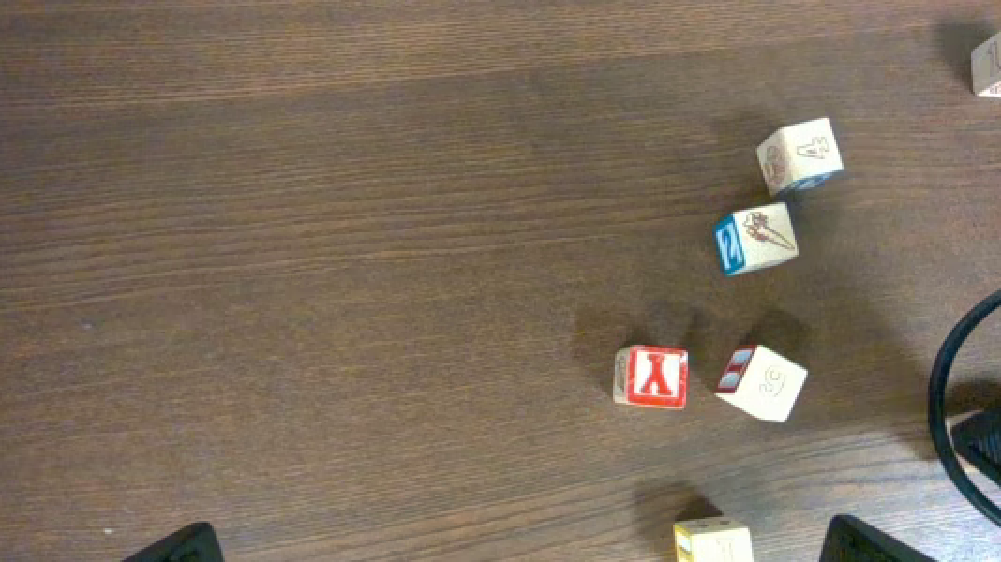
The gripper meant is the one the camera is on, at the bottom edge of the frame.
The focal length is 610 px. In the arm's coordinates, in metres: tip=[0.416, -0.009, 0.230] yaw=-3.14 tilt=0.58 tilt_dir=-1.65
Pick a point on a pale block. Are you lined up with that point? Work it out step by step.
Pale block: pixel (763, 381)
Spot straight below the gripper: (497, 453)
Error right in the picture ≈ 0.137 m
Error up in the picture ≈ 0.040 m
Picture right, in the arm's axes = (cos(yaw), sin(yaw)) = (cos(-3.14), sin(-3.14)) = (-1.000, -0.002)
Picture up, in the arm's axes = (-sin(yaw), cos(yaw)) = (0.002, -1.000)
Move = error right × picture right + error up × picture up = 0.137 × (-1.000, -0.002) + 0.040 × (0.002, -1.000) = (-0.137, -0.040) m
New position = tip + move = (0.416, -0.009) + (-0.137, -0.040) = (0.279, -0.049) m
Distance to move = √((-0.137)² + (-0.040)²) = 0.143 m
Lined up (within 0.02 m)? 0.143 ≥ 0.02, so no
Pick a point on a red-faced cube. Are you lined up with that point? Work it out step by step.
Red-faced cube: pixel (651, 366)
Spot straight below the gripper: (497, 453)
Error right in the picture ≈ 0.077 m
Error up in the picture ≈ 0.047 m
Picture right, in the arm's axes = (cos(yaw), sin(yaw)) = (cos(-3.14), sin(-3.14)) = (-1.000, -0.002)
Picture up, in the arm's axes = (-sin(yaw), cos(yaw)) = (0.002, -1.000)
Move = error right × picture right + error up × picture up = 0.077 × (-1.000, -0.002) + 0.047 × (0.002, -1.000) = (-0.077, -0.047) m
New position = tip + move = (0.416, -0.009) + (-0.077, -0.047) = (0.339, -0.056) m
Distance to move = √((-0.077)² + (-0.047)²) = 0.090 m
Lined up (within 0.02 m)? 0.090 ≥ 0.02, so no
